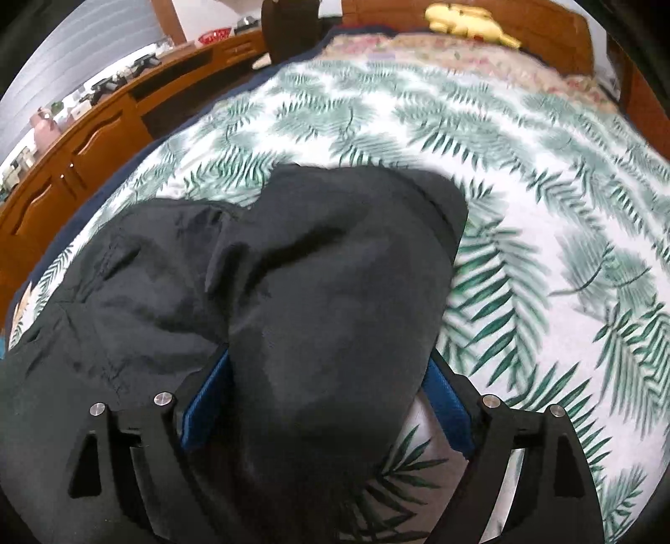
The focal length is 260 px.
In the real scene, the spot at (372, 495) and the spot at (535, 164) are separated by 321 mm, point to point.
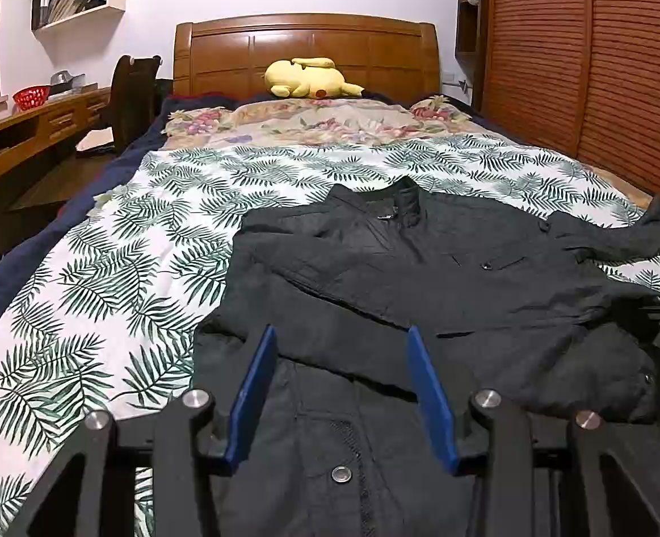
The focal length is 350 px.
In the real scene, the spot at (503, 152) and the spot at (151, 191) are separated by 918 mm, point to point.
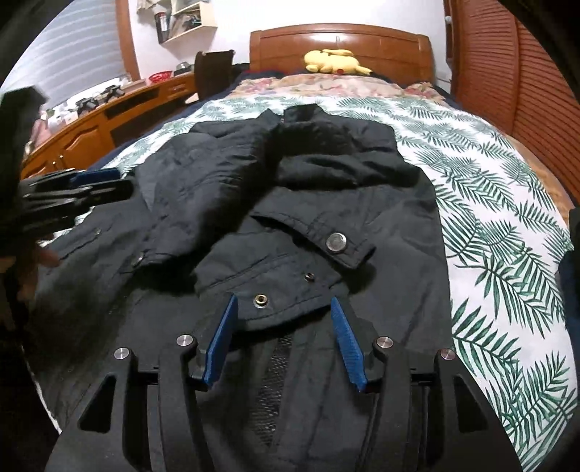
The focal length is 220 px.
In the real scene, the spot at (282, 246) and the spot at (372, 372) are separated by 126 mm, point to point.
